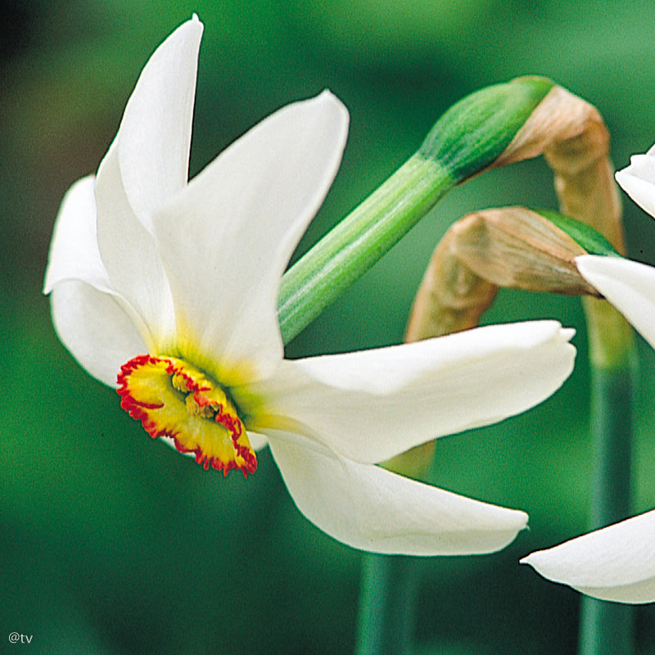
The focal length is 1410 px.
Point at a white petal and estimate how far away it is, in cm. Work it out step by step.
Pixel: (416, 387)
Opposite edges: (256, 419), (573, 358)
Size in the image = sqrt((573 - 256)^2 + (419 - 358)^2) = 323 px
Physical size ≈ 2.8 cm
Depth = focal length * physical size / size in the image = 1410 * 2.8 / 323 = 12.2 cm
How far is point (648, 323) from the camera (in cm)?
11.6
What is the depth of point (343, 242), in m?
0.131
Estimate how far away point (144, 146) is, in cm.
13.0
